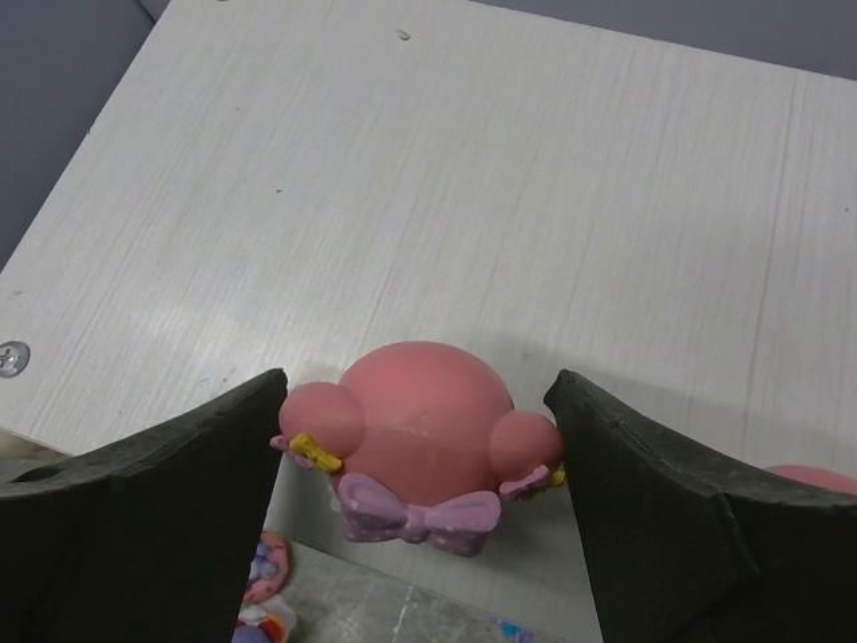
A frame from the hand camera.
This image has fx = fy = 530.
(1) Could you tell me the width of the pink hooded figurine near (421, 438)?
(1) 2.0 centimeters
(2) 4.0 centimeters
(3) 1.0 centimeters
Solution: 2
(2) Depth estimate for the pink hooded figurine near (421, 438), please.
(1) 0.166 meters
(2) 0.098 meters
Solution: 2
